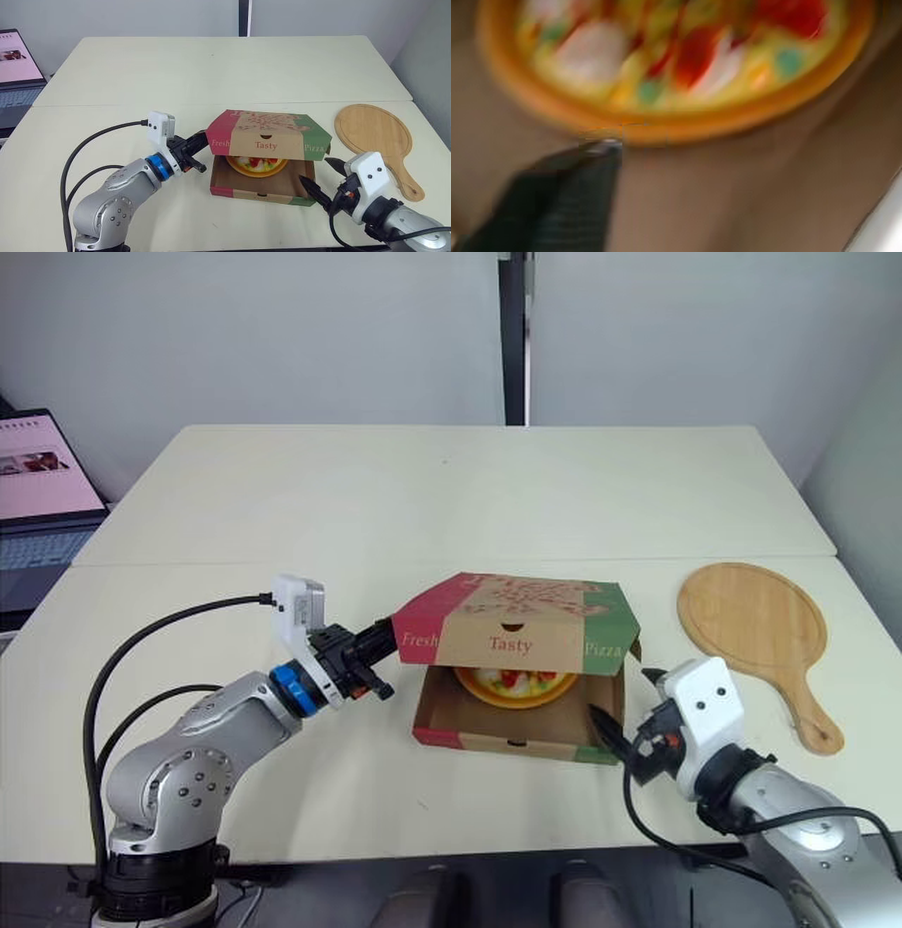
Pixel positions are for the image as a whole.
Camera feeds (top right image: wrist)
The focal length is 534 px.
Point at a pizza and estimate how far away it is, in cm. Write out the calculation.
Pixel: (674, 3)
Opposite edges: (477, 12), (878, 12)
Span in pixels = 878 - 477 = 401 px
Real span ≈ 16.8 cm
Distance = focal length · real span / span in pixels = 534 · 16.8 / 401 = 22.4 cm
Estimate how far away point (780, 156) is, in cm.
19.1
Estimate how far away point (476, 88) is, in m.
0.215
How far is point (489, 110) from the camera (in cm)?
20.8
